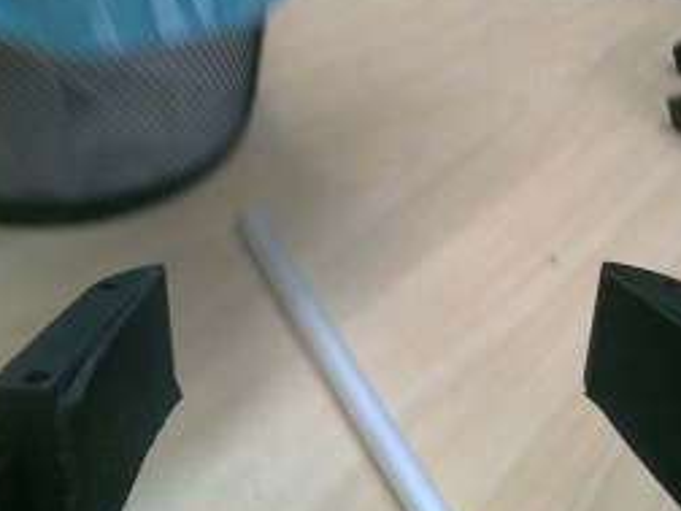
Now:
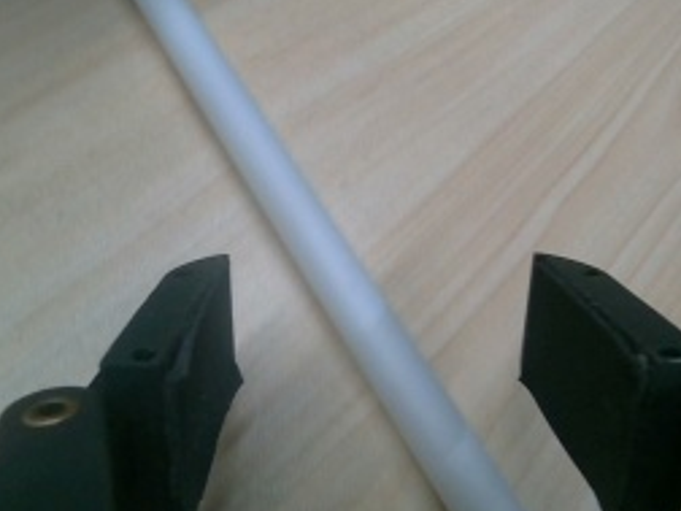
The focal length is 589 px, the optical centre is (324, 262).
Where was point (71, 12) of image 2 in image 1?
[250, 329]
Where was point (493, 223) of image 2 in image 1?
[555, 497]
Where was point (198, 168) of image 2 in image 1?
[346, 456]
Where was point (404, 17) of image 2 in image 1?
[477, 323]
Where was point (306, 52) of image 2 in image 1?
[411, 356]
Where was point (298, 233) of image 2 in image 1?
[419, 509]
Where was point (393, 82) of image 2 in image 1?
[474, 379]
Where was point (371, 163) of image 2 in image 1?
[464, 449]
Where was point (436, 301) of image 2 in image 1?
out of view
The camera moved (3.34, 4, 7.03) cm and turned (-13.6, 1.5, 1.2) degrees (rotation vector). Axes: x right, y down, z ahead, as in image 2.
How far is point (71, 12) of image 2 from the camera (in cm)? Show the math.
Match in image 1: (250, 329)
Lens distortion: small
Without the rotation = (250, 329) rotated by (13.6, -1.5, -1.2) degrees = (234, 190)
Disparity in y = 190 - 12 = 178 px
Pixels from centre = 190 - 262 = -72 px
Depth = (focal length * move down - pixels from centre * move ahead) / disparity = (589 * 4 - (-72) * 7.03) / 178 = (2356 - (-506.16)) / 178 = 2862.16 / 178 = 16.1 cm
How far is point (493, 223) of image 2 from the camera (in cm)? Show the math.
Match in image 1: (555, 497)
Lens distortion: small
Without the rotation = (555, 497) rotated by (13.6, -1.5, -1.2) degrees = (527, 341)
Disparity in y = 341 - 223 = 118 px
Pixels from centre = 341 - 262 = 79 px
Depth = (focal length * move down - pixels from centre * move ahead) / disparity = (589 * 4 - 79 * 7.03) / 118 = (2356 - 555.37) / 118 = 1800.63 / 118 = 15.3 cm
